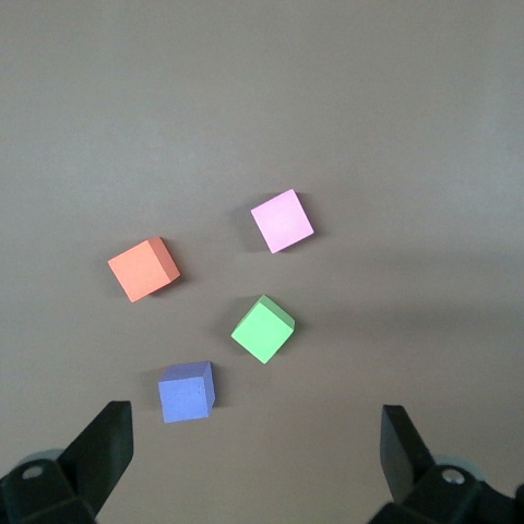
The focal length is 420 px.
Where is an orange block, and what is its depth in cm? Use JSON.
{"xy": [145, 268], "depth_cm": 54.7}
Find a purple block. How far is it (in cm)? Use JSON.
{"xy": [187, 392], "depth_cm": 57.1}
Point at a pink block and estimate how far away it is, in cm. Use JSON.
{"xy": [282, 218], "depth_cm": 53.6}
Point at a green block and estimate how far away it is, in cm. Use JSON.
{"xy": [266, 326], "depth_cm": 55.9}
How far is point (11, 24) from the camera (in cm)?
56.1
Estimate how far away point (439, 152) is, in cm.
58.7
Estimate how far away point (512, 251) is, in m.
0.606
